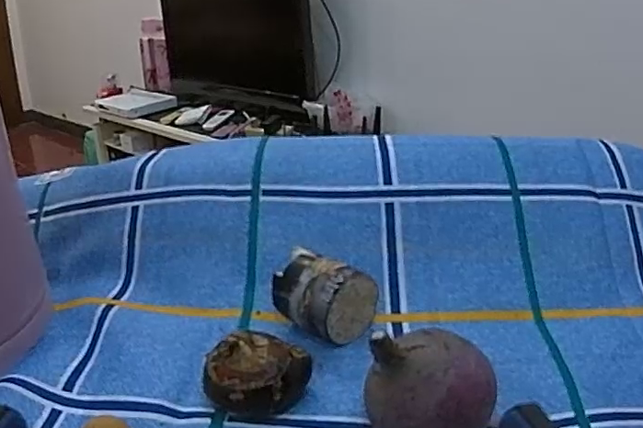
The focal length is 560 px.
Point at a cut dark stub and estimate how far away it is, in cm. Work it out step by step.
Pixel: (325, 295)
Edges: (277, 271), (373, 323)
Size in pixels = √((373 - 277)² + (323 - 271)²) = 109 px
Physical size ≈ 5.5 cm
Depth = focal length · physical size / size in pixels = 560 · 5.5 / 109 = 28.3 cm
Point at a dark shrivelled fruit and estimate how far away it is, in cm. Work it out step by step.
Pixel: (256, 371)
Edges: (204, 360), (303, 393)
Size in pixels = √((303 - 204)² + (393 - 360)²) = 104 px
Physical size ≈ 4.4 cm
Depth = focal length · physical size / size in pixels = 560 · 4.4 / 104 = 23.7 cm
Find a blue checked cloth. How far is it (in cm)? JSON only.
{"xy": [461, 219], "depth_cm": 31.2}
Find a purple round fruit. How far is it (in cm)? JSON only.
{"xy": [429, 394], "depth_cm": 18.6}
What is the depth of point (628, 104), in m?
1.101
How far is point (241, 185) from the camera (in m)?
0.342
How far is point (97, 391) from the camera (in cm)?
24.8
